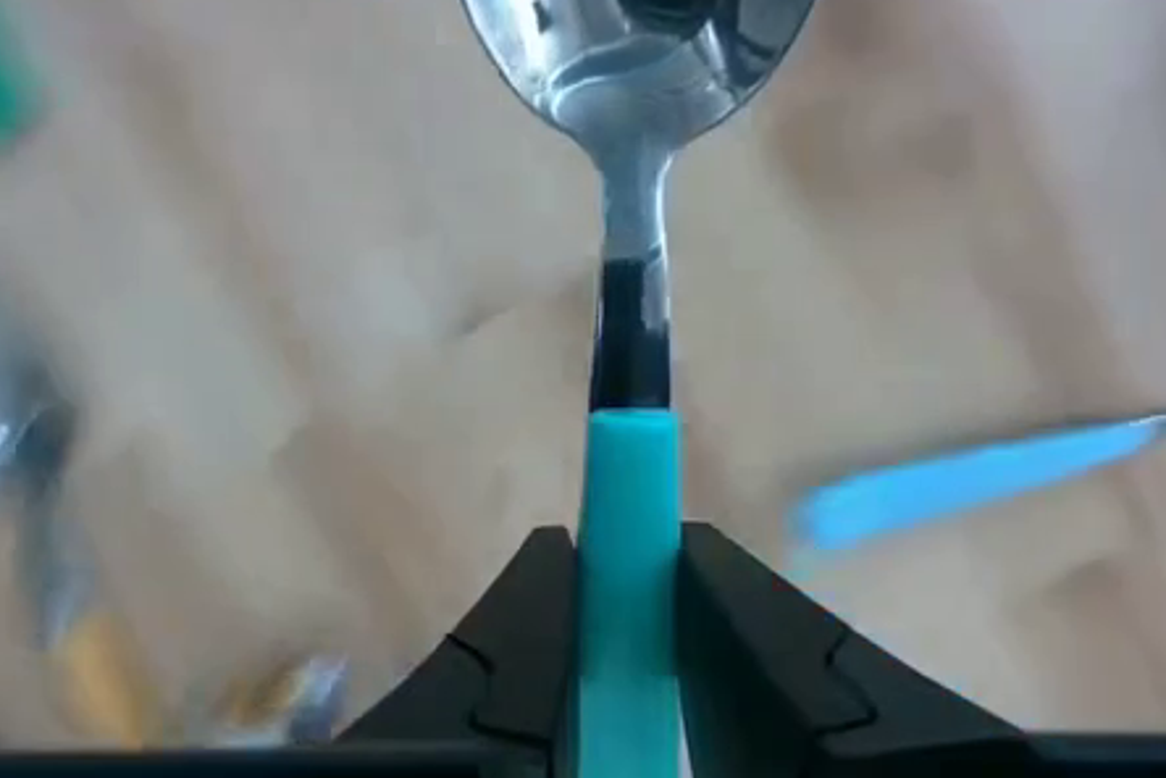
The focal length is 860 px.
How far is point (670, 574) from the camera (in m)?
0.10
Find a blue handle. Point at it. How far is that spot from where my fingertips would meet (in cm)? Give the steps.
Where the fingertips would meet: pixel (639, 576), depth ≈ 10.9 cm
Blue handle: pixel (891, 498), depth ≈ 20.8 cm
Forward = object depth - fingertip depth = 20.8 - 10.9 = 9.9 cm
Right of the fingertips ≈ 7.1 cm
Down from the fingertips ≈ -0.2 cm
Straight-line distance = √(forward² + right² + down²) = √(9.9² + 7.1² + (-0.2)²) = 12.2 cm
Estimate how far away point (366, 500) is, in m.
0.23
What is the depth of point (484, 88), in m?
0.21
